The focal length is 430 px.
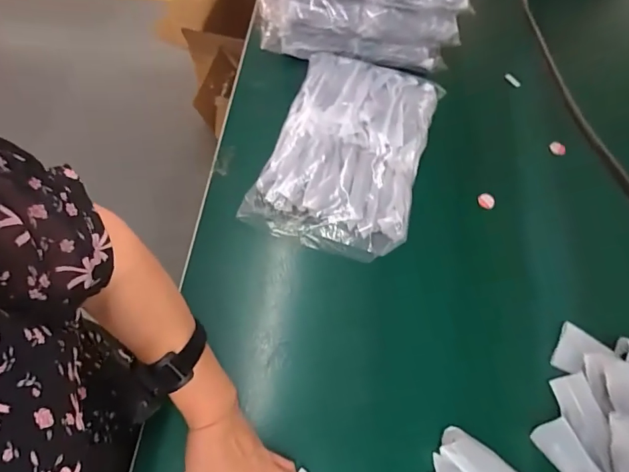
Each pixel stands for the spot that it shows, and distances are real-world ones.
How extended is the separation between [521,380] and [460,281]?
17.2 centimetres

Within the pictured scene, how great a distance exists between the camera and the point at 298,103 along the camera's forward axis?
63.1 cm

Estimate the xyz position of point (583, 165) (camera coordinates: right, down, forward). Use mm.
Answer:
(407, -107, 667)

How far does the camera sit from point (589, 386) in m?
0.52

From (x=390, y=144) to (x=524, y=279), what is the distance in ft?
1.01

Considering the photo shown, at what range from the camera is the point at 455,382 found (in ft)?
2.19

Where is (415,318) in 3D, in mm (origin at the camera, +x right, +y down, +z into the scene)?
(170, 139, 733)

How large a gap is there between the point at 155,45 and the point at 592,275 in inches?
83.22

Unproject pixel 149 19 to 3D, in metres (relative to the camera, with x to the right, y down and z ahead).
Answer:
(-0.787, -1.033, 2.008)

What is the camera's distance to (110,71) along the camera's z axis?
2152 millimetres

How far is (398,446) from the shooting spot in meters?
0.63

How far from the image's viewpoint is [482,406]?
631mm

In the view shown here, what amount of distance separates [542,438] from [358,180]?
382 millimetres

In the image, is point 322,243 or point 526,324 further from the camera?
point 526,324

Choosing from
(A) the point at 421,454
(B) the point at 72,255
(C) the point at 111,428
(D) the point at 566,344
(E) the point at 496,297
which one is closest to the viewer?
(B) the point at 72,255

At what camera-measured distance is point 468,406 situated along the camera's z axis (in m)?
0.64

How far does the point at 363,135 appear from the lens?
607 millimetres

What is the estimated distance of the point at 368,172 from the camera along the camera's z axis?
618 millimetres

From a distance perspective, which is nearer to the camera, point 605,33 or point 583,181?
point 583,181

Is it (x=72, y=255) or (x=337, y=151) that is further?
(x=337, y=151)

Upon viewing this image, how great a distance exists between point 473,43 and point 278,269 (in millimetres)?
594

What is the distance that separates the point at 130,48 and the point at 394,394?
82.99 inches

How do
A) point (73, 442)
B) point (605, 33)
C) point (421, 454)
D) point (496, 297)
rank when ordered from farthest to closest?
1. point (605, 33)
2. point (496, 297)
3. point (421, 454)
4. point (73, 442)
